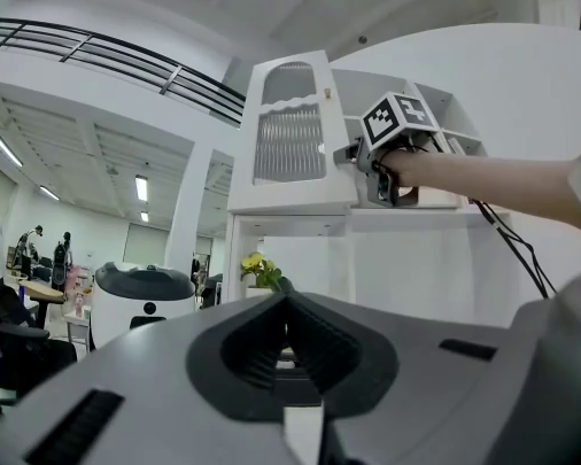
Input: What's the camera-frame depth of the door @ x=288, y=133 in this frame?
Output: 42cm
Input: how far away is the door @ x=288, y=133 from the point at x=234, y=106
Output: 263cm
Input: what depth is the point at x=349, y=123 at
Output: 48cm
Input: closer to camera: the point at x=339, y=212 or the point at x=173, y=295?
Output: The point at x=339, y=212
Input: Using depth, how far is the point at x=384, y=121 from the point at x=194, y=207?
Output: 173cm
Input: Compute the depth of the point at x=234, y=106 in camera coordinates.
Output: 223cm
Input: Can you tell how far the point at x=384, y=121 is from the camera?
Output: 19cm
